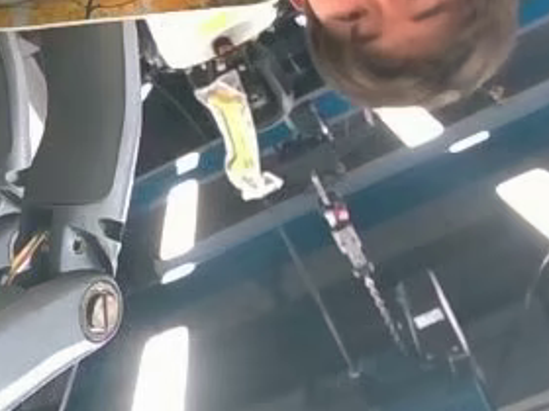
> Camera-to-point at (455, 406) range in metres?
2.05
> From where this photo was taken, how far away is the point at (246, 165) in metres?
2.01
> In this picture, how far from the camera is the point at (246, 26) in metres?
2.01
> How far is the point at (269, 77) from where the picture was taken in metres?
2.18
